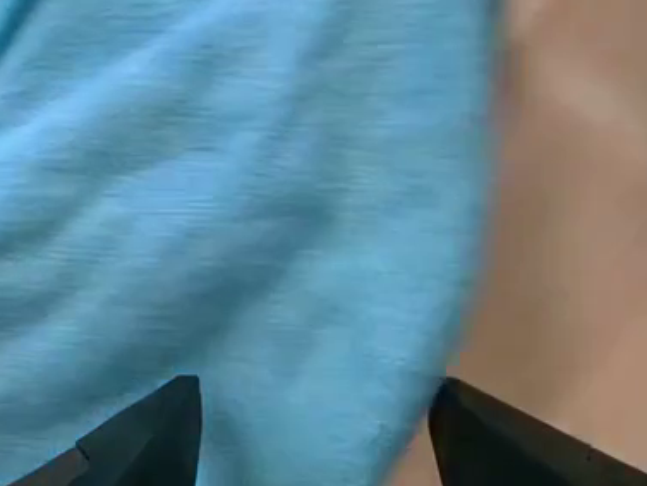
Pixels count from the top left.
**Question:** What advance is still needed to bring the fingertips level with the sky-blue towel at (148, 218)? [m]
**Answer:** 0.029

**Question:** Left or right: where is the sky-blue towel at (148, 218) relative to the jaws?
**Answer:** left

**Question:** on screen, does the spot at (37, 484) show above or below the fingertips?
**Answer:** below

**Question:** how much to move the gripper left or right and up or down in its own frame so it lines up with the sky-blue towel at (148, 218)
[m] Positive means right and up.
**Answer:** -0.038, 0.031

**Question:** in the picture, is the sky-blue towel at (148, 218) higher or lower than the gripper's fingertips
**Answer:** higher

